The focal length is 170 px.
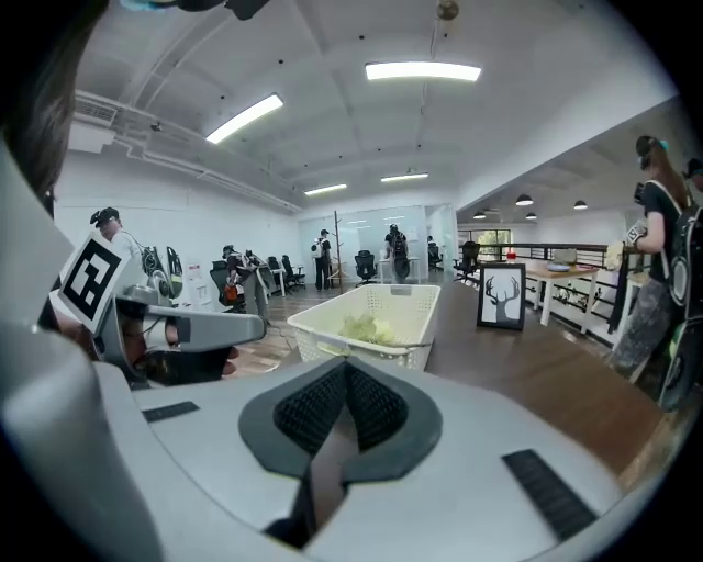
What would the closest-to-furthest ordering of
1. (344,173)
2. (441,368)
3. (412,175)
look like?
(441,368) → (412,175) → (344,173)

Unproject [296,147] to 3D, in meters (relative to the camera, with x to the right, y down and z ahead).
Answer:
(-1.277, -3.153, 3.359)

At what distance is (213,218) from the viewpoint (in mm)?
2839

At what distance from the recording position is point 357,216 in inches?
201.24

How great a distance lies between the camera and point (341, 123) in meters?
2.73

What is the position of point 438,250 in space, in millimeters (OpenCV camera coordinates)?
(2802, -794, 4737)

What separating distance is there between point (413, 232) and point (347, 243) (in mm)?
2080

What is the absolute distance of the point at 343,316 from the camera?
464 mm

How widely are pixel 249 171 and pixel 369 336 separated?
4.84m

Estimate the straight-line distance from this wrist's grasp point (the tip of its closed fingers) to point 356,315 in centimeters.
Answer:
42.0

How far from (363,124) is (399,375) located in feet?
13.93

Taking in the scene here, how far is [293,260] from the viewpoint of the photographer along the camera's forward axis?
18.303ft

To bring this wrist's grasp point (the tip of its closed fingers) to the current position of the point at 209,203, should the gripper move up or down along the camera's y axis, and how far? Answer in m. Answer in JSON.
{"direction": "up", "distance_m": 1.578}

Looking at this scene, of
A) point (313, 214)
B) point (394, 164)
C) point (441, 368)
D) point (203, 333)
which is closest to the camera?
point (203, 333)

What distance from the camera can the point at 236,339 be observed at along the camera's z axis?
0.408 ft

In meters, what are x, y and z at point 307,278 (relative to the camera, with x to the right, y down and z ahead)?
(-1.458, 0.066, 5.749)

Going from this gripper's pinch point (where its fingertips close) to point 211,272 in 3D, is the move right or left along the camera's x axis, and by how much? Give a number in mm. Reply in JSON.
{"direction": "left", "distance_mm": 2431}

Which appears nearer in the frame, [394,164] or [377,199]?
[394,164]

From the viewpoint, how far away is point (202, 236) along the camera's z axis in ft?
8.57

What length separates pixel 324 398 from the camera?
0.269ft

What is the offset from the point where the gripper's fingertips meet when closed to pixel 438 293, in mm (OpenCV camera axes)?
(232, -10, 275)

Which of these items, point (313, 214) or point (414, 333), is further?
point (313, 214)

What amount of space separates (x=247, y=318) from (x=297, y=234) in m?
6.20

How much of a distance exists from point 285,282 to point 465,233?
5887mm

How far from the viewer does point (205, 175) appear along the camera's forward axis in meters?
2.20

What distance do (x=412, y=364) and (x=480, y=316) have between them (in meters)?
0.42
